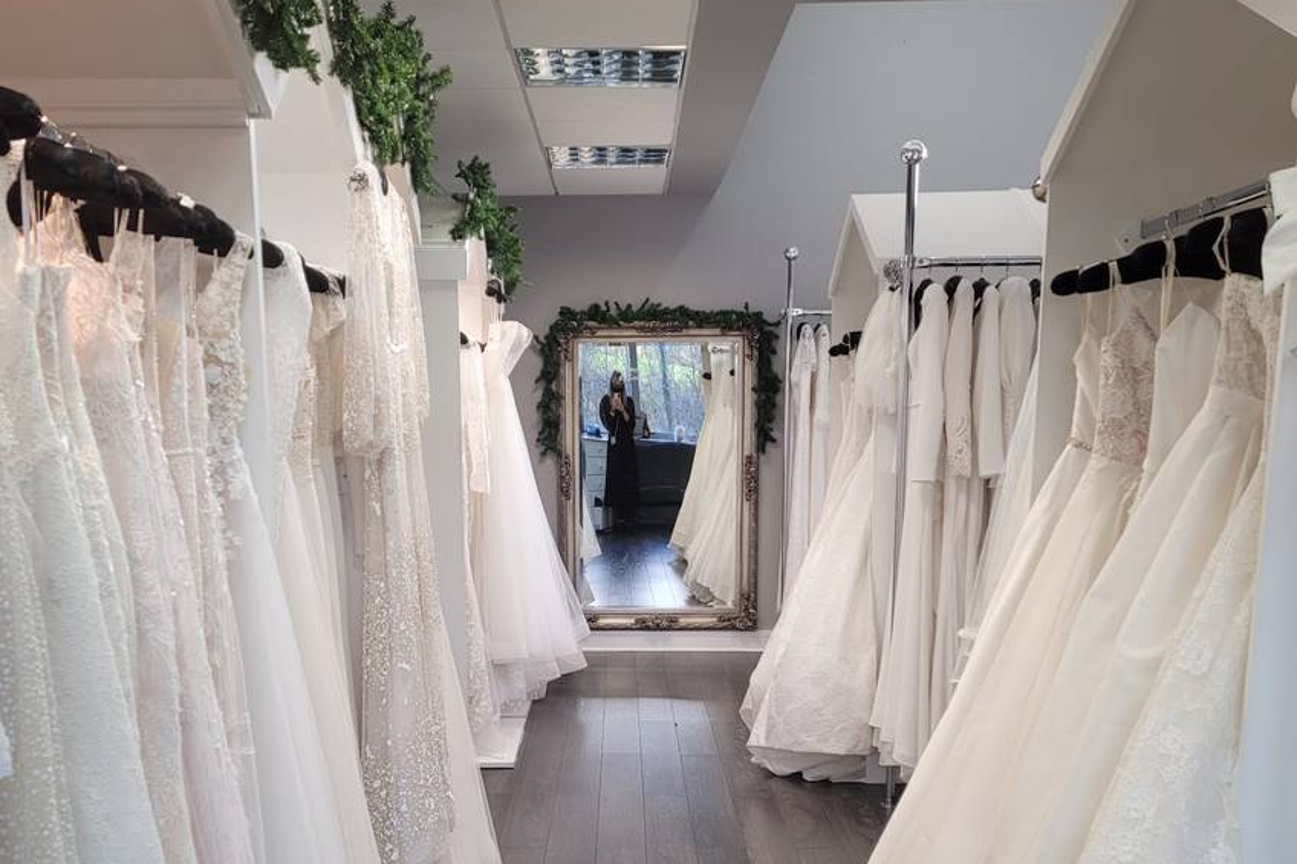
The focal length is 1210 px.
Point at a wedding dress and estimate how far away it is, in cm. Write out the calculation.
Position in the image: (829, 606)
Endpoints: (797, 771), (889, 294)
Size in pixels = √((889 - 797)² + (771 - 294)²) = 486 px
Real size ≈ 170.6 cm
Depth = focal length · real size / size in pixels = 1210 · 170.6 / 486 = 424.7 cm
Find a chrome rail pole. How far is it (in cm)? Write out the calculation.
Position in the image: (903, 412)
Endpoints: (889, 806), (912, 141)
Size in pixels = √((912 - 889)² + (806 - 141)²) = 665 px
Real size ≈ 208.9 cm
Depth = focal length · real size / size in pixels = 1210 · 208.9 / 665 = 380.1 cm
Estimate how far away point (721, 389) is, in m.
6.076
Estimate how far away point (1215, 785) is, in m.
2.069
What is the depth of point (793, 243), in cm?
603.3
